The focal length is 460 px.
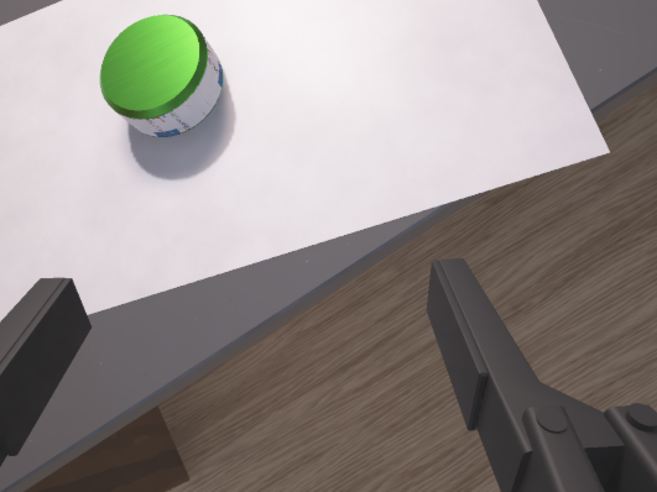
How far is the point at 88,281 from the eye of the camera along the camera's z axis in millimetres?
337

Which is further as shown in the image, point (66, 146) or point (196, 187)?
point (66, 146)

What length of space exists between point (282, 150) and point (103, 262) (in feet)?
0.51

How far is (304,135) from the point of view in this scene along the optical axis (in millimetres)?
332

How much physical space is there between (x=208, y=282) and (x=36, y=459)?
166mm

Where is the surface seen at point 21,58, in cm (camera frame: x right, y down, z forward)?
(-26.7, -16.3, 40.8)

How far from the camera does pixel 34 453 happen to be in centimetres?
31.2

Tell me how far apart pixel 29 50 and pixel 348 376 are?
78.6 cm

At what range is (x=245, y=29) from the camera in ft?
1.20

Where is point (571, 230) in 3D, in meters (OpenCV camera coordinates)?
(0.505, -0.032, 0.965)

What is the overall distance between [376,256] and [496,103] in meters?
0.13

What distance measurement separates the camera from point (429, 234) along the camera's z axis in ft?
3.35

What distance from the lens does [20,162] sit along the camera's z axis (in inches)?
14.90

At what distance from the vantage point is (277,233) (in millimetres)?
317

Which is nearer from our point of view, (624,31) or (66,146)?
(624,31)

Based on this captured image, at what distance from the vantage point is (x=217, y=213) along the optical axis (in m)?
0.33
